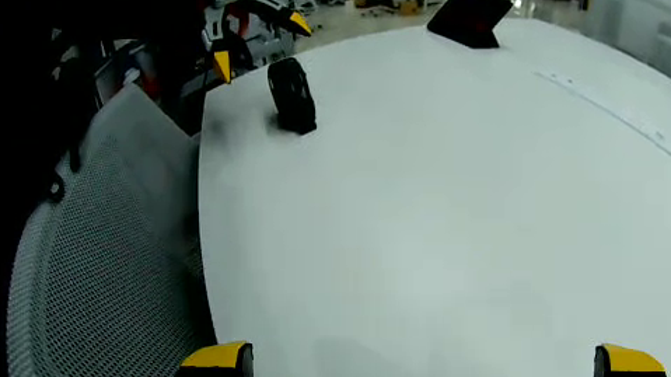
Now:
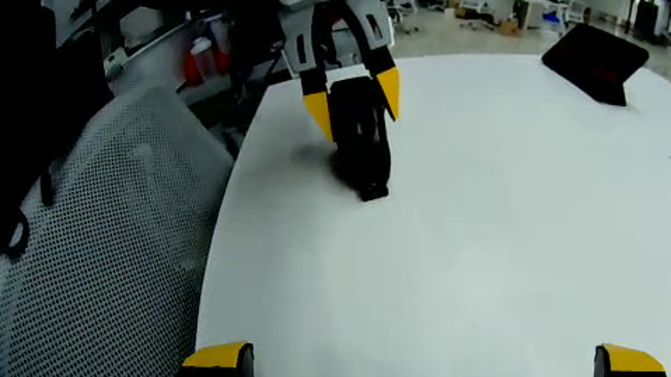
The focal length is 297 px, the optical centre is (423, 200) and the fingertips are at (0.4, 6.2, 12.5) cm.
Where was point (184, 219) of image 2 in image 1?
[170, 207]
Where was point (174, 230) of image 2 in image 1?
[163, 217]
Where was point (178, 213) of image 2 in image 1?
[165, 202]
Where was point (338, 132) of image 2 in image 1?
[278, 93]
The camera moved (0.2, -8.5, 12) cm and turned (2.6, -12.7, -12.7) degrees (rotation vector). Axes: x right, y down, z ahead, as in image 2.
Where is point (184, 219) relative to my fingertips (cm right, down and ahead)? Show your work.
In image 1: (170, 207)
Lens distortion: too large to triangulate
Estimated depth: about 21.9 cm
Right of the camera: about -23.2 cm
Down from the camera: about 1.8 cm
Offset = (right, down, depth) - fingertips = (-23.2, 1.8, 21.9) - (0.4, 6.2, 12.5) = (-23.6, -4.4, 9.4) cm
Between the fingers? no
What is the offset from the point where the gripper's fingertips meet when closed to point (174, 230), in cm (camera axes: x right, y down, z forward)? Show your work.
In image 1: (163, 217)
Lens distortion: too large to triangulate
Estimated depth: about 20.2 cm
Right of the camera: about -23.0 cm
Down from the camera: about 2.7 cm
Offset = (right, down, depth) - fingertips = (-23.0, 2.7, 20.2) - (0.4, 6.2, 12.5) = (-23.4, -3.5, 7.7) cm
Between the fingers? no
